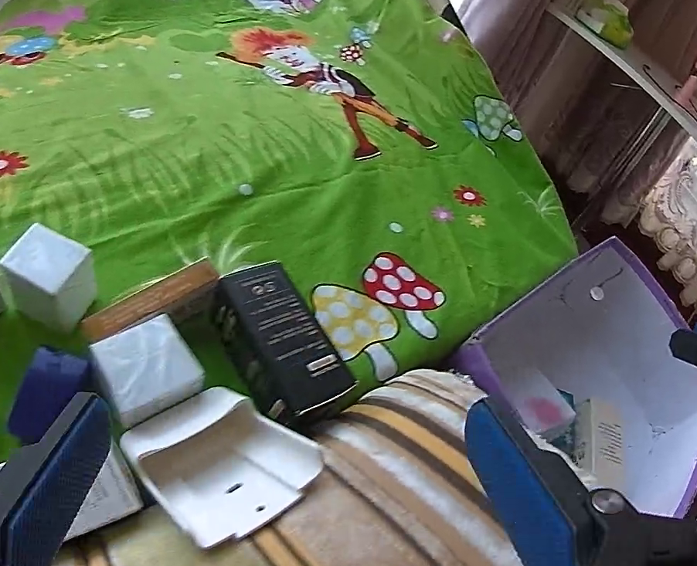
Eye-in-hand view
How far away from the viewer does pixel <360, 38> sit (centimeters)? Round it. 54 centimetres
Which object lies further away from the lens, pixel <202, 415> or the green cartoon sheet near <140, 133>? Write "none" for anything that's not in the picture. the green cartoon sheet near <140, 133>
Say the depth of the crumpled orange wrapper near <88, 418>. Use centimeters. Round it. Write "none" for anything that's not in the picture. none
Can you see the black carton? yes
